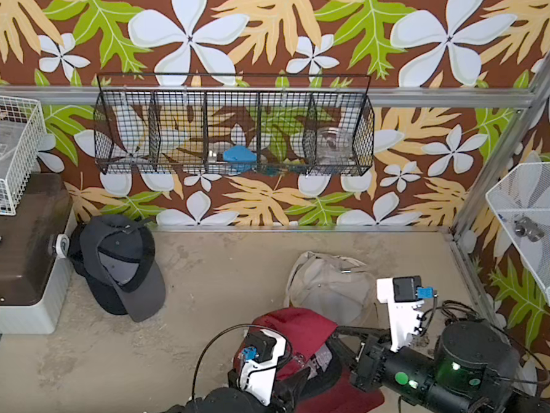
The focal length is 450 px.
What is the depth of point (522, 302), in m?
1.024
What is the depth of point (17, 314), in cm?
94.6
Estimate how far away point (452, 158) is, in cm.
110.1
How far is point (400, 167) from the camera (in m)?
1.118
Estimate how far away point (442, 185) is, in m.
1.165
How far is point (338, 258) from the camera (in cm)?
104.0
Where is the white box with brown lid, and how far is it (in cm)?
(3, 272), 93.5 cm
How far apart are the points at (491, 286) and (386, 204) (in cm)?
33.1
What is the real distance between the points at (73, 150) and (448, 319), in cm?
96.0
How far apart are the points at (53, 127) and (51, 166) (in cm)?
11.9
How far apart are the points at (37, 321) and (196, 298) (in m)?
0.360
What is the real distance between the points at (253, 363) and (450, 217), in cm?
95.6
